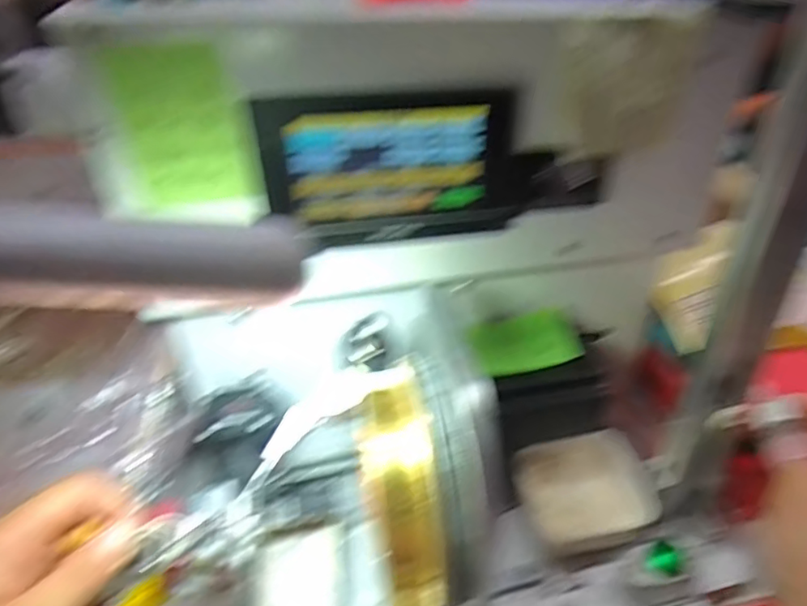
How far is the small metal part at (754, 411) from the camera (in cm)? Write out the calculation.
Opposite edges: (706, 425), (799, 404)
Physical size: about 5.4 cm
Size in the image = sqrt((799 - 706)^2 + (425 - 404)^2) = 95 px
Focal length: about 590 px
Depth = focal length * physical size / size in the image = 590 * 5.4 / 95 = 33.5 cm
